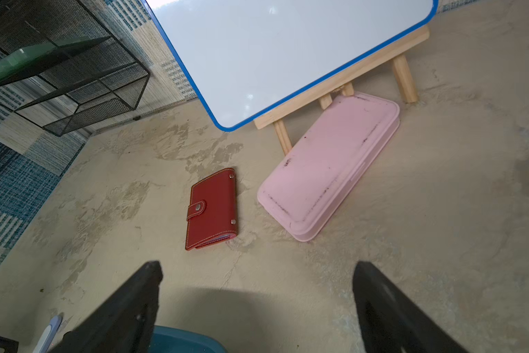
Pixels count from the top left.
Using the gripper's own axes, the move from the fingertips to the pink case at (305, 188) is 6 cm to the right, 8 cm down and 17 cm forward.
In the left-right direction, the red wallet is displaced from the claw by 7 cm to the left.
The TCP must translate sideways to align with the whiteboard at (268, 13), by 1 cm to the right.
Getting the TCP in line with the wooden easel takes 16 cm to the right and 6 cm up.
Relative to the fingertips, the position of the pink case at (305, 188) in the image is higher.
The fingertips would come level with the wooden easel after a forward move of 23 cm.
